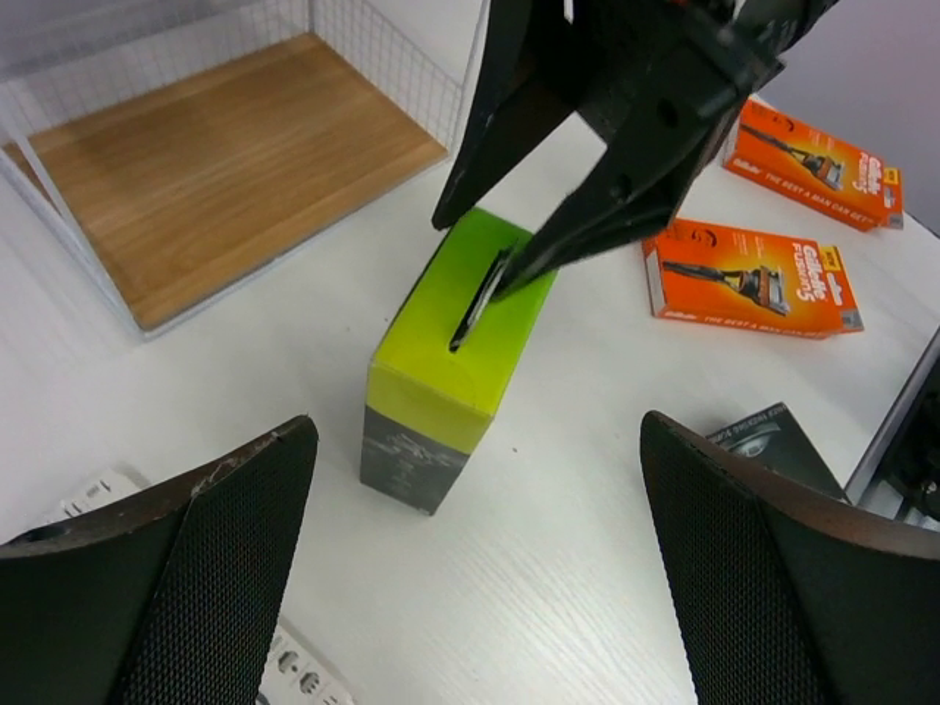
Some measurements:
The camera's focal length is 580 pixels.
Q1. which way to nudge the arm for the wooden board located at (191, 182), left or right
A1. Left.

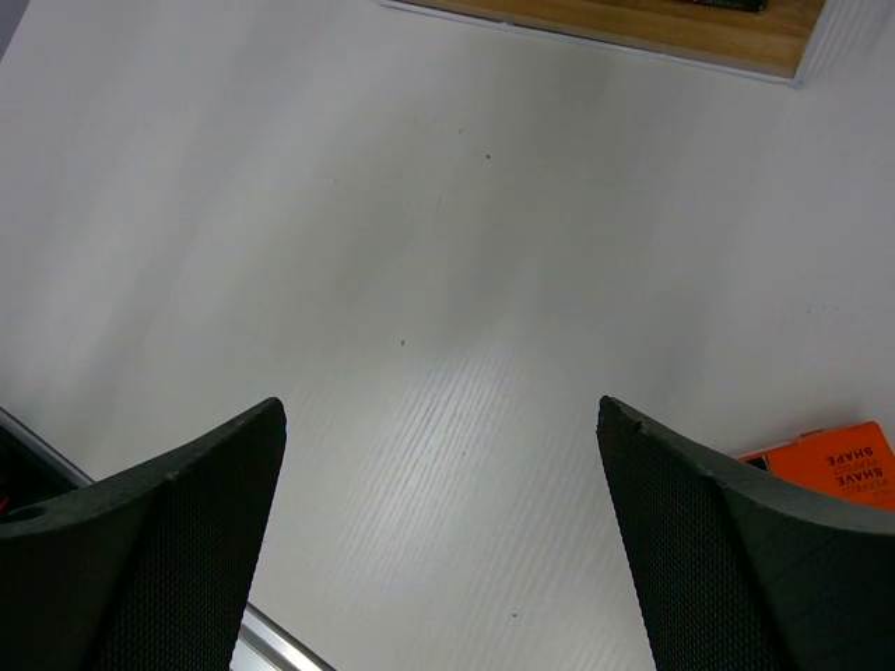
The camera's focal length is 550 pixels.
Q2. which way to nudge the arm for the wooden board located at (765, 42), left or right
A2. Right.

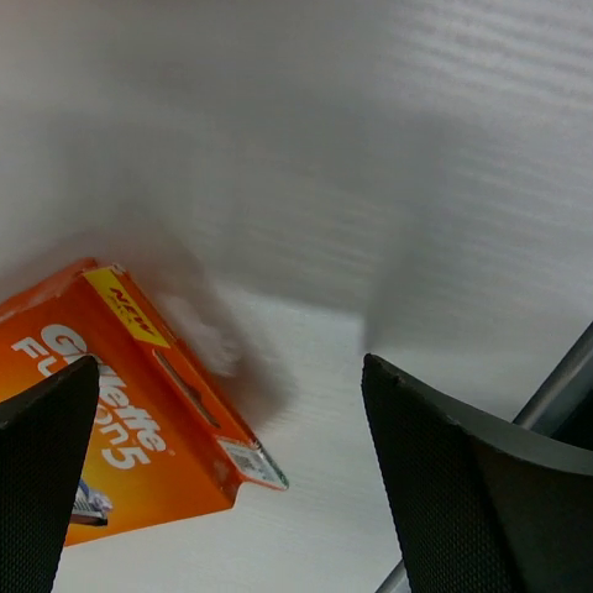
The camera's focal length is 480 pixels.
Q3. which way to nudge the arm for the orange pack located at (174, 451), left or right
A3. Left.

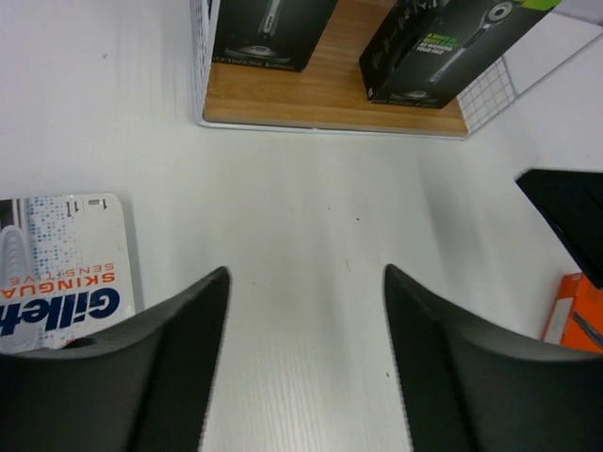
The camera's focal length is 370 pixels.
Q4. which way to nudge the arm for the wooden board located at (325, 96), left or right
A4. Right.

